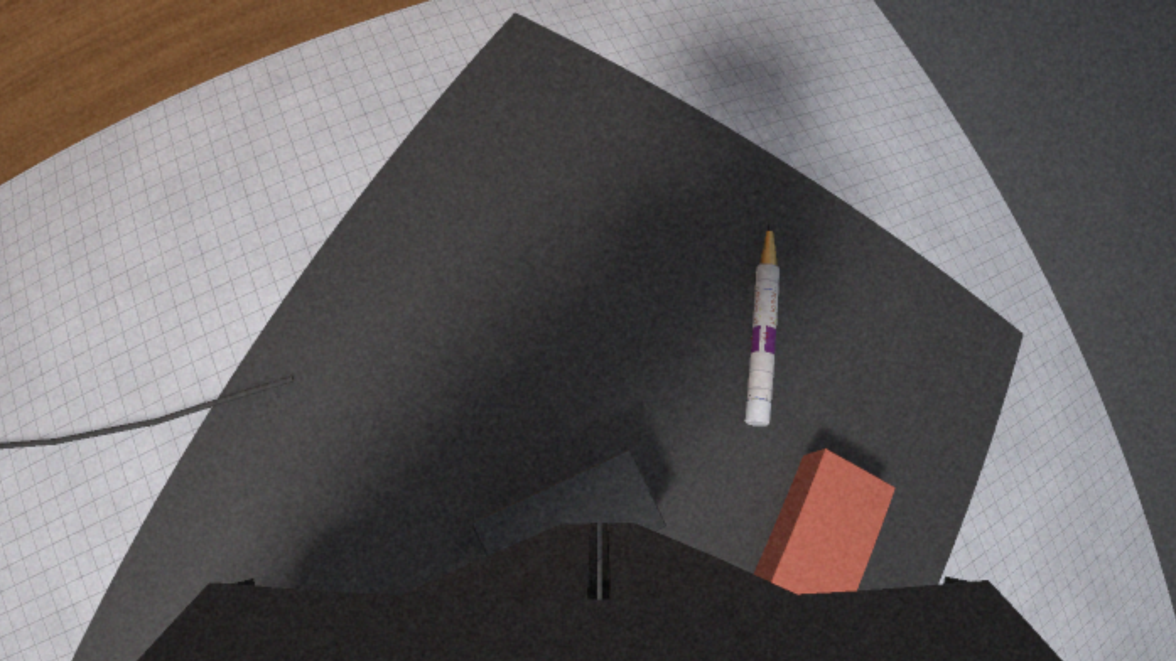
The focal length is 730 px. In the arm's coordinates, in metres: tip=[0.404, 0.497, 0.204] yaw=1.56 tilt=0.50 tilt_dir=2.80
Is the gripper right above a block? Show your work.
Block: at (825, 526)
Going straight down, the gripper lands at: (527, 547)
Error right in the image: about 0.161 m
Error up in the image: about 0.008 m
Image right, in the arm's axes = (cos(yaw), sin(yaw)) = (cos(1.56), sin(1.56)) = (0.011, 1.000)
Image up, in the arm's axes = (-sin(yaw), cos(yaw)) = (-1.000, 0.011)
Move = error right * image right + error up * image up = 0.161 * (0.011, 1.000) + 0.008 * (-1.000, 0.011) = (-0.006, 0.161) m
New position = tip + move = (0.404, 0.497) + (-0.006, 0.161) = (0.398, 0.658) m
Length of the move = sqrt((-0.006)^2 + 0.161^2) = 0.161 m
Lined up (within 0.02 m)? 0.161 >= 0.02, so no
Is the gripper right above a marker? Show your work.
Marker: at (763, 334)
Going straight down, the gripper lands at: (527, 547)
Error right in the image: about 0.137 m
Error up in the image: about 0.118 m
Image right, in the arm's axes = (cos(yaw), sin(yaw)) = (cos(1.56), sin(1.56)) = (0.011, 1.000)
Image up, in the arm's axes = (-sin(yaw), cos(yaw)) = (-1.000, 0.011)
Move = error right * image right + error up * image up = 0.137 * (0.011, 1.000) + 0.118 * (-1.000, 0.011) = (-0.116, 0.138) m
New position = tip + move = (0.404, 0.497) + (-0.116, 0.138) = (0.288, 0.635) m
Length of the move = sqrt((-0.116)^2 + 0.138^2) = 0.180 m
Lined up (within 0.02 m)? 0.180 >= 0.02, so no
